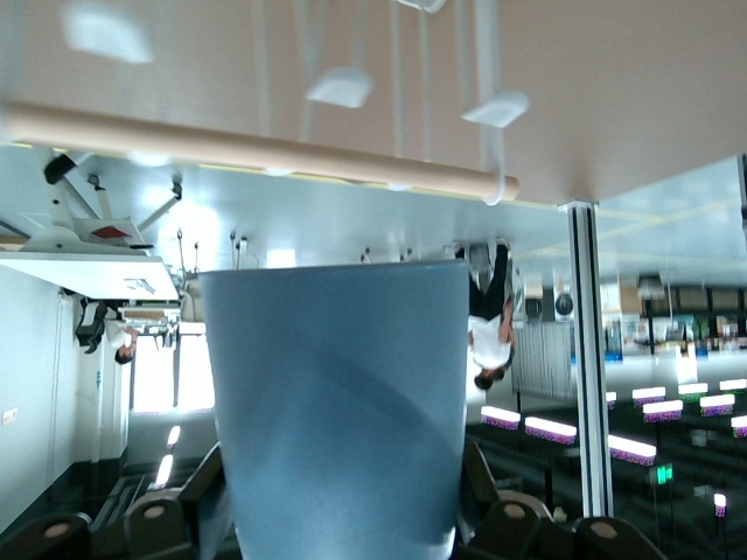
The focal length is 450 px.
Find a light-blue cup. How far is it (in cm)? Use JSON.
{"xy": [339, 397], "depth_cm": 10.5}
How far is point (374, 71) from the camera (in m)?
0.424
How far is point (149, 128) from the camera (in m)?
0.179
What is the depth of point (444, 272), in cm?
10.8
